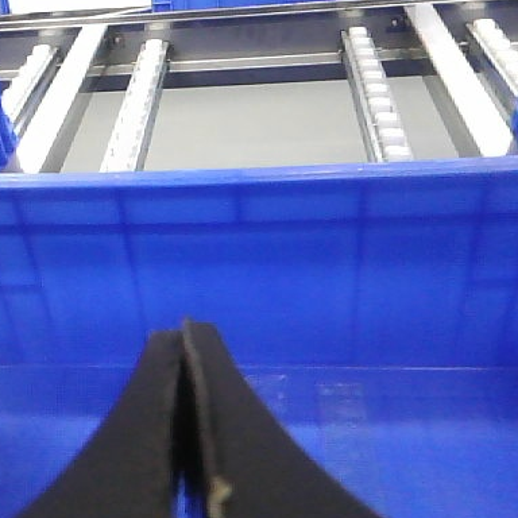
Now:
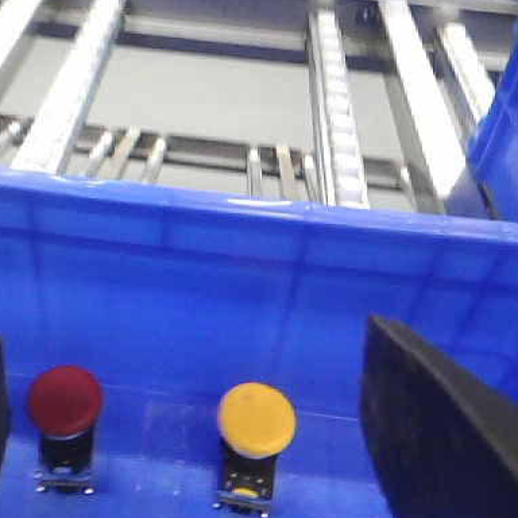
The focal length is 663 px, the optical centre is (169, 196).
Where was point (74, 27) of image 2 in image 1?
[125, 76]
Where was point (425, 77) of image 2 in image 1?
[461, 67]
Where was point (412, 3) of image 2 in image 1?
[437, 3]
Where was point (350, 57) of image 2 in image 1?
[386, 62]
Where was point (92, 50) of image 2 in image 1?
[144, 92]
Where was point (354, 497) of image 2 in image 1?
[449, 436]
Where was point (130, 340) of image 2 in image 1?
[219, 318]
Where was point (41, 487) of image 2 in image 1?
hidden
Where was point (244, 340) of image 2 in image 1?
[323, 303]
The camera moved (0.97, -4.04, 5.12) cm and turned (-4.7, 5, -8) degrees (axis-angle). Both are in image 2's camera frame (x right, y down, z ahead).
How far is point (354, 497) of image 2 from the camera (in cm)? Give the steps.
In image 1: (449, 436)
Lens distortion: small
With the camera's turn undone = (449, 436) rotated by (4.7, -5, 8) degrees = (347, 401)
Shift in y = 401 - 497 = -96 px
Pixels from centre = 401 - 196 = 205 px
Depth = (focal length * move down - pixels from centre * move ahead) / shift = (663 * (-4.04) - 205 * 5.12) / (-96) = (-2678.52 - 1049.6) / (-96) = -3728.12 / (-96) = 38.8 cm
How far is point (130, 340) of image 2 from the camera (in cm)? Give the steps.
In image 1: (219, 318)
Lens distortion: small
With the camera's turn undone = (219, 318) rotated by (4.7, -5, 8) degrees = (147, 264)
Shift in y = 264 - 340 = -76 px
Pixels from centre = 264 - 196 = 68 px
Depth = (focal length * move down - pixels from centre * move ahead) / shift = (663 * (-4.04) - 68 * 5.12) / (-76) = (-2678.52 - 348.16) / (-76) = -3026.68 / (-76) = 39.8 cm
